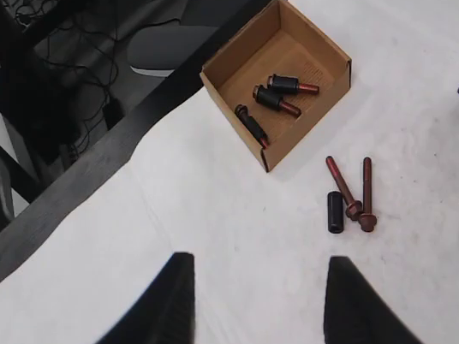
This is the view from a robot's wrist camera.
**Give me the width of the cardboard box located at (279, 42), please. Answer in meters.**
0.152 m

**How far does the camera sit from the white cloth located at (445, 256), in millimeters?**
398 mm

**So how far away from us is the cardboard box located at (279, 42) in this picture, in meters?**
0.587 m

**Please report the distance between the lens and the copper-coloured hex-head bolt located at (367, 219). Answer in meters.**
0.422 m

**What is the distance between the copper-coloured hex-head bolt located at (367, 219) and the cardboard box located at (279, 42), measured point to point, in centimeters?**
28.8 cm

